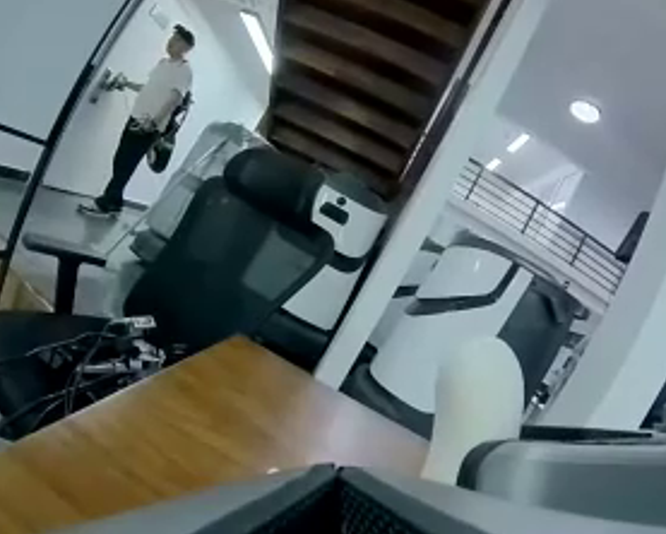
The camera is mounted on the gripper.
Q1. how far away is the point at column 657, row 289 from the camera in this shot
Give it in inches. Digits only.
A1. 38.7

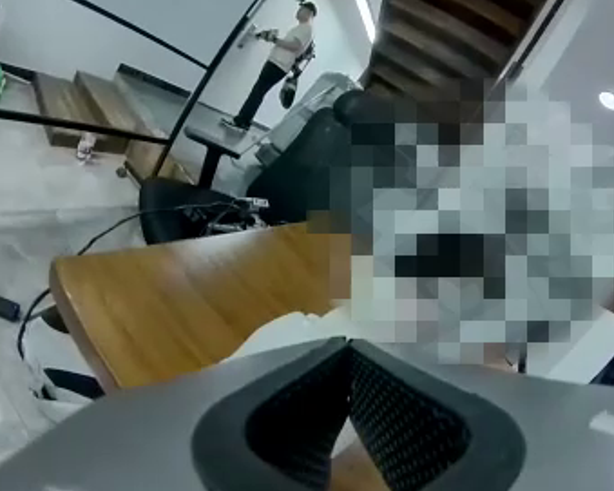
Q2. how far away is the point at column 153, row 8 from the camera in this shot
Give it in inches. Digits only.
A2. 28.6

